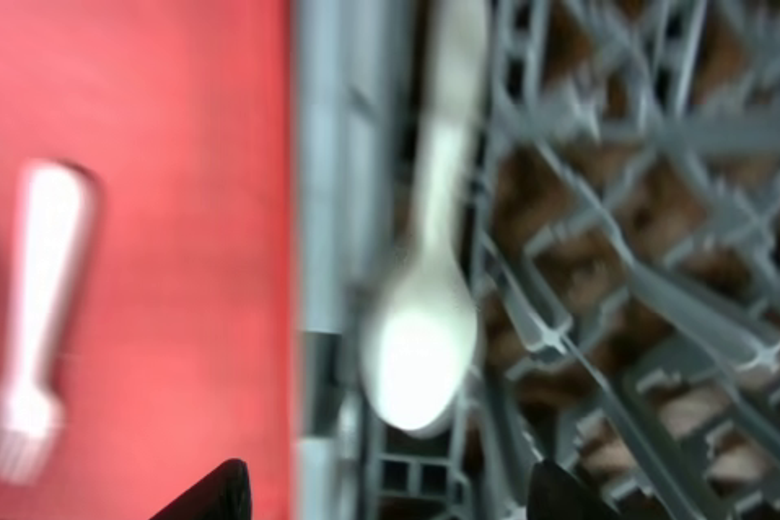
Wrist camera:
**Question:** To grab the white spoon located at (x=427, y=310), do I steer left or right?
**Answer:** Right.

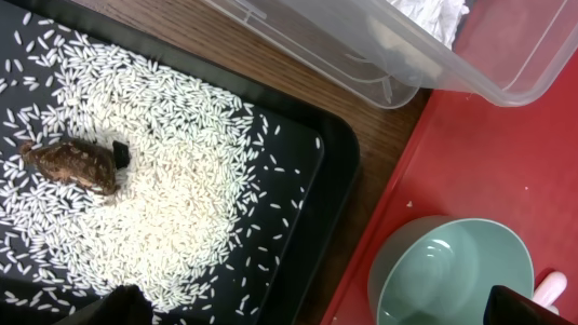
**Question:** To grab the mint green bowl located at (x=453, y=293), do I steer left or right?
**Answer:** Right.

